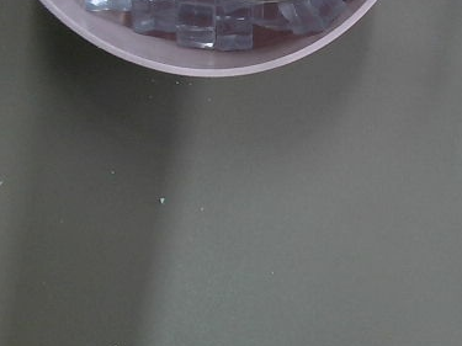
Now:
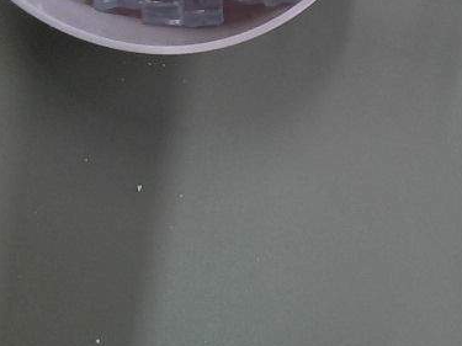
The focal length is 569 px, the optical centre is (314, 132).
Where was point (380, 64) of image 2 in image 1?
[394, 90]
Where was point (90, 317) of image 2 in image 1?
[108, 324]
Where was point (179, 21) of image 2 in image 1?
[211, 45]
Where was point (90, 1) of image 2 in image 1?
[129, 24]
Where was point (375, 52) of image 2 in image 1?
[390, 79]
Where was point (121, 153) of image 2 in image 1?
[145, 166]
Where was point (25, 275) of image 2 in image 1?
[47, 281]
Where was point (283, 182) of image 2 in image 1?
[299, 200]
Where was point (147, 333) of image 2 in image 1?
[162, 341]
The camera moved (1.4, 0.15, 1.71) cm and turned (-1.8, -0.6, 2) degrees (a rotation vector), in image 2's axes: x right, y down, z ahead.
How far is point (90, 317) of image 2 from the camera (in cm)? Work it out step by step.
Match in image 1: (108, 324)
Lens distortion: small
Without the rotation = (108, 324) rotated by (1.8, 0.6, -2) degrees = (123, 310)
Parallax in x = 123 − 90 = 33 px
Pixels from centre = 123 − 314 = -191 px
Depth = (focal length × move right − pixels from centre × move ahead) / parallax = (569 × 1.4 − (-191) × 1.71) / 33 = (796.6 − (-326.61)) / 33 = 1123.21 / 33 = 34.0 cm
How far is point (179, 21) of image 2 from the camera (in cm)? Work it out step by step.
Match in image 1: (211, 45)
Lens distortion: small
Without the rotation = (211, 45) rotated by (1.8, 0.6, -2) degrees = (213, 30)
Parallax in x = 213 − 179 = 34 px
Pixels from centre = 213 − 314 = -101 px
Depth = (focal length × move right − pixels from centre × move ahead) / parallax = (569 × 1.4 − (-101) × 1.71) / 34 = (796.6 − (-172.71)) / 34 = 969.31 / 34 = 28.5 cm
